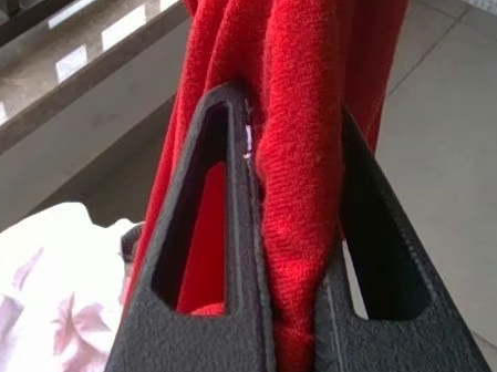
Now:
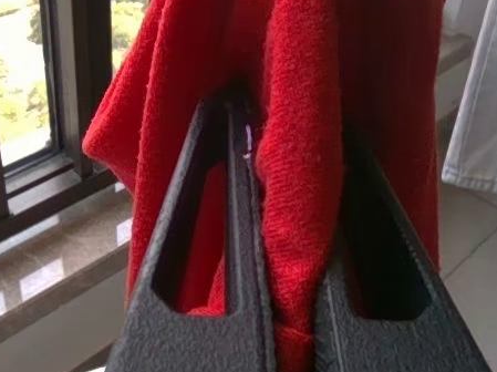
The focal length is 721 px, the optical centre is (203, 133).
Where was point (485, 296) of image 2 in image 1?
[434, 102]
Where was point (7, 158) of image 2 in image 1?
out of view
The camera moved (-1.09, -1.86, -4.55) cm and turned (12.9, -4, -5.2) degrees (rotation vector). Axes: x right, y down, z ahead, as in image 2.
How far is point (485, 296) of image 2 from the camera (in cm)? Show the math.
Match in image 1: (434, 102)
Lens distortion: small
Without the rotation = (434, 102) rotated by (-12.9, 4, 5.2) degrees = (491, 292)
Shift in x = 491 - 485 = 6 px, too small to triangulate
Depth by eye ≈ 128.4 cm
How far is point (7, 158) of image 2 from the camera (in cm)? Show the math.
Match in image 1: out of view, so can't triangulate
Depth by eye ≈ 96.6 cm
